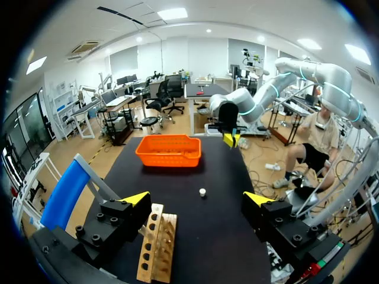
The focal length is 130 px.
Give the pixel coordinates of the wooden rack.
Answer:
(160, 242)

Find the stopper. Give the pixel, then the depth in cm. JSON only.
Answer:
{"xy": [203, 192], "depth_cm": 43.8}

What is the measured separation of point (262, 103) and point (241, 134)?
5.712 ft

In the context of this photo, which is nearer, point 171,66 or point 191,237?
point 191,237

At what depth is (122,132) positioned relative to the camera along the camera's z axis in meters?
2.264

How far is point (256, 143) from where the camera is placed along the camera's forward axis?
2.010 m

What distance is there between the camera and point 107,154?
1.809m

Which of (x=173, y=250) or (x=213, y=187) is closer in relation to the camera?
(x=173, y=250)

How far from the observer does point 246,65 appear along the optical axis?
5.594 feet

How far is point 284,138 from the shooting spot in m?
1.983

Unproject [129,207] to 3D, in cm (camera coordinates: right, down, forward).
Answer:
(-4.8, 4.3, 7.4)

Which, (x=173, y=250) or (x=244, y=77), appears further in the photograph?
(x=244, y=77)

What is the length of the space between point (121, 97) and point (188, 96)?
135.7 centimetres

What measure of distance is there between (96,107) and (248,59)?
4.948 metres

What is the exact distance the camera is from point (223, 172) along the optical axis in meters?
0.541

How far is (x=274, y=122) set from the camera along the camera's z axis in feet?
7.642

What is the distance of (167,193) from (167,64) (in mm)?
5155

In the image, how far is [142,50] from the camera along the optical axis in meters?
3.659

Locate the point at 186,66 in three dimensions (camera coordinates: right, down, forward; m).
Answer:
(-0.379, -3.205, 4.142)
